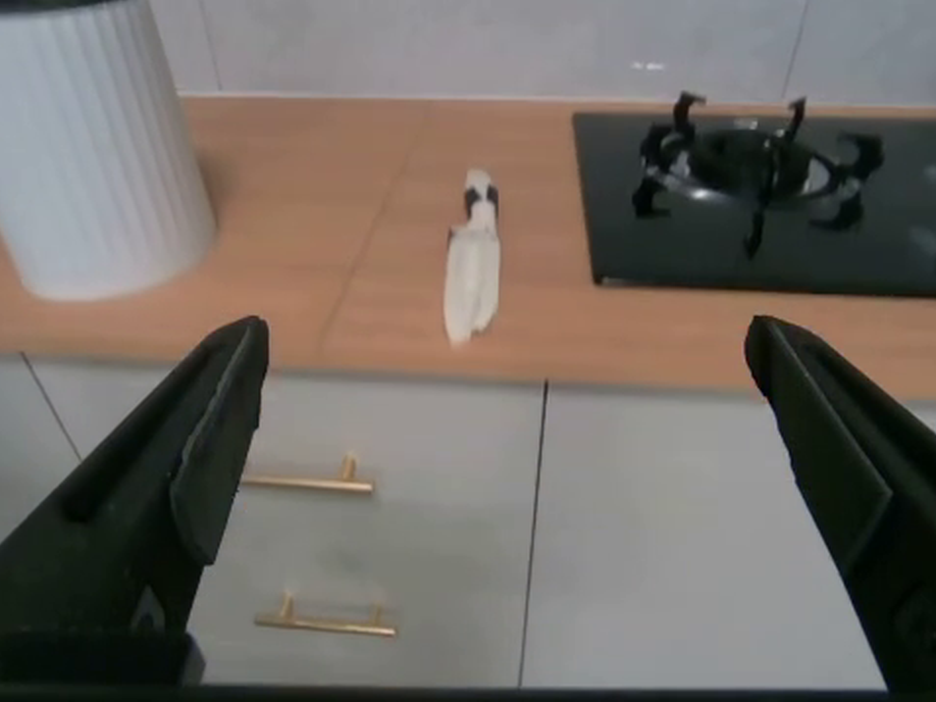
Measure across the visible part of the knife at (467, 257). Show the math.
Real span ≈ 4.2 cm
Endpoints: (445, 256), (498, 260)
Apparent span = sqrt((498 - 445)^2 + (260 - 256)^2) = 53 px
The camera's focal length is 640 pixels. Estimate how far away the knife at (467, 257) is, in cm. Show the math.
Depth = focal length * real span / apparent span = 640 * 4.2 / 53 = 50.7 cm
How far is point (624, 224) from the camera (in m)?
0.572
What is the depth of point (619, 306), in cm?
47.4
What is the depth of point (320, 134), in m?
0.792
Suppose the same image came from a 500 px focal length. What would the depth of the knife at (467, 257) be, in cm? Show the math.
Depth = focal length * real span / apparent span = 500 * 4.2 / 53 = 39.6 cm
